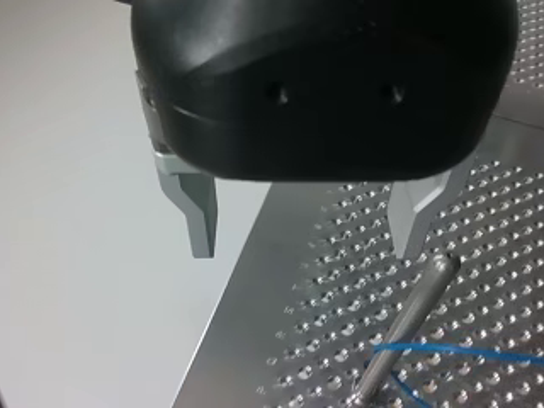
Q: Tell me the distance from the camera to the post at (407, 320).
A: Depth: 0.247 metres.
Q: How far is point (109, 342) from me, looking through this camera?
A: It's roughly 0.347 metres from the lens.
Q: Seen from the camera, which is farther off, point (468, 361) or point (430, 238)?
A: Probably point (430, 238).
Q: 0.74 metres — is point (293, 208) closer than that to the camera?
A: Yep
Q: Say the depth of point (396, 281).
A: It's roughly 0.388 metres from the lens.
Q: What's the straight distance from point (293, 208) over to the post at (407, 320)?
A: Around 0.192 metres, point to point.
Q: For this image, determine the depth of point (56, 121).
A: Around 0.486 metres.
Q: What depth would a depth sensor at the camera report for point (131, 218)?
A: Estimated at 0.413 metres.
